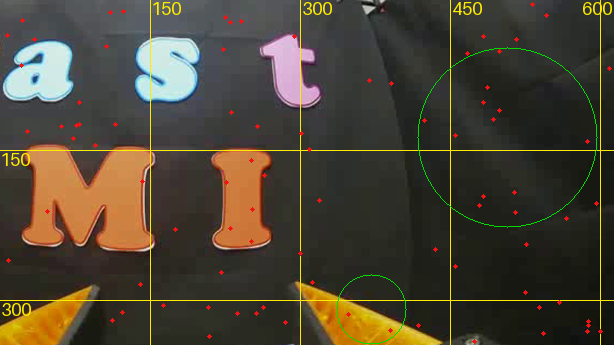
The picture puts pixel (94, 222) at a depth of 79 cm.
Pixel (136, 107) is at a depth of 89 cm.
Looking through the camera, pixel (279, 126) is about 105 cm away.
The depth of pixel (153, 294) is 81 cm.
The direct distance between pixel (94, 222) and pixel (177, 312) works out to 35 cm.
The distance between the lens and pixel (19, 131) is 74 cm.
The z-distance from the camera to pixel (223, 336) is 86 cm.
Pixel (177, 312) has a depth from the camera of 83 cm.
